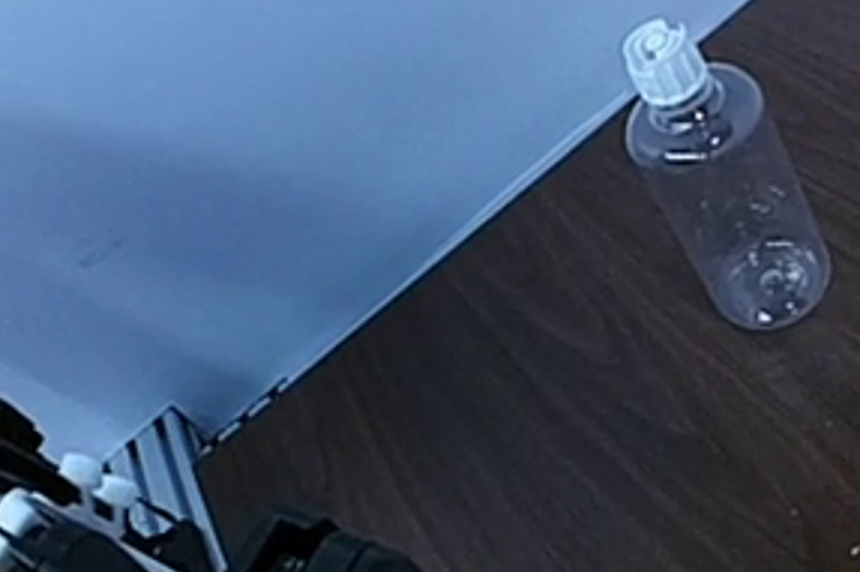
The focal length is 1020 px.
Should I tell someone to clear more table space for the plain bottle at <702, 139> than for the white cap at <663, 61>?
yes
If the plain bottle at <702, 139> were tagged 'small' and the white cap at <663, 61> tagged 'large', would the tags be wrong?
yes
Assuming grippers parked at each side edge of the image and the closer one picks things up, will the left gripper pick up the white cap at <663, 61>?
no
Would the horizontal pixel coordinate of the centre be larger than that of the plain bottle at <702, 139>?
no
